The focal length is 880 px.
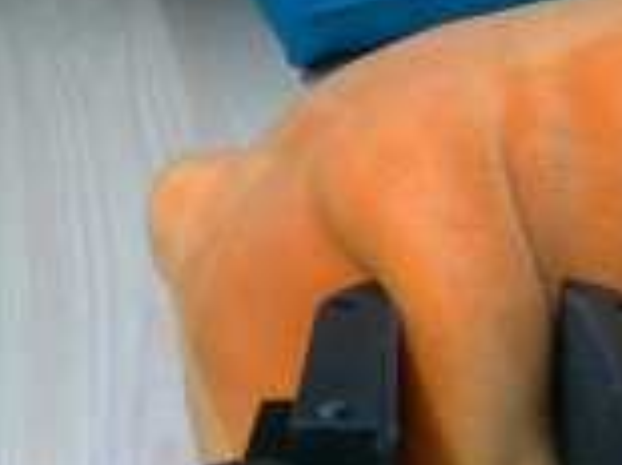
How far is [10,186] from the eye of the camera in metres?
0.290

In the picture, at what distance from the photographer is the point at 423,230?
8.9 cm

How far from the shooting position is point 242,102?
0.299 metres

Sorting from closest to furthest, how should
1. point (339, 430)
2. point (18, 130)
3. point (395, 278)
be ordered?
1. point (339, 430)
2. point (395, 278)
3. point (18, 130)

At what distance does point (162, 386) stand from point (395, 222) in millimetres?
137

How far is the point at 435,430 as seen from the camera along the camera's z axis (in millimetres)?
84

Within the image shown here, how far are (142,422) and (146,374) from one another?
0.015m

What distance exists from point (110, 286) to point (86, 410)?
1.64 inches

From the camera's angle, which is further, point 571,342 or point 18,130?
point 18,130

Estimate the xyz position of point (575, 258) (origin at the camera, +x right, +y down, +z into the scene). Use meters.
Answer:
(0.030, 0.003, 0.096)

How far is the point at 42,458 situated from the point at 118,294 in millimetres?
52

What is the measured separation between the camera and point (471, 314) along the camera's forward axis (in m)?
0.084

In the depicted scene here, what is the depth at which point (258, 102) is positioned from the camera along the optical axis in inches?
11.67

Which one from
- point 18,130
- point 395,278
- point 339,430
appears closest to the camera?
point 339,430

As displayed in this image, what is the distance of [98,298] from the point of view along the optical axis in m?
0.243

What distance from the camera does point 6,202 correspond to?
28.4 centimetres

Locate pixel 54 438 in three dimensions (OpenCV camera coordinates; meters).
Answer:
(-0.061, 0.049, 0.211)

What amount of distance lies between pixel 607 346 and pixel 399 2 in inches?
8.46

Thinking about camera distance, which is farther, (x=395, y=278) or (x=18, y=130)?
(x=18, y=130)

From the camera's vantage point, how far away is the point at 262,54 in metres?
0.317

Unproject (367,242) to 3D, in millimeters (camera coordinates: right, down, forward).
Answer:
(6, 1, 94)

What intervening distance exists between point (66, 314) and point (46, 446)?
0.043m
